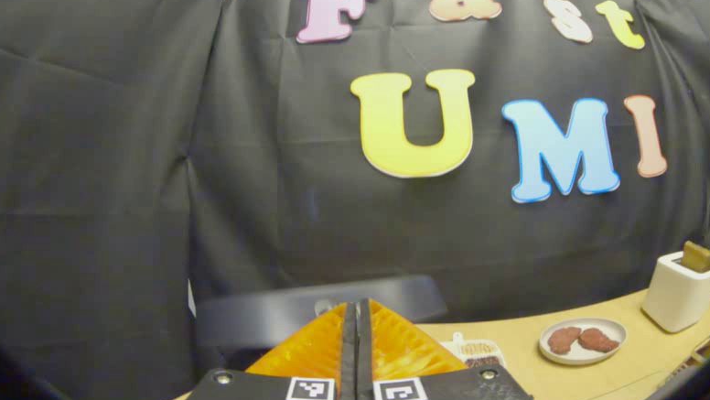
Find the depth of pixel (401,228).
Roughly 82.0 cm from the viewpoint.

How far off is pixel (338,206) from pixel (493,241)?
I'd say 46.7 cm.

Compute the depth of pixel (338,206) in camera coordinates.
Looks like 84.8 cm.

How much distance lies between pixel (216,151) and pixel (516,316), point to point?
117.1 cm or so.

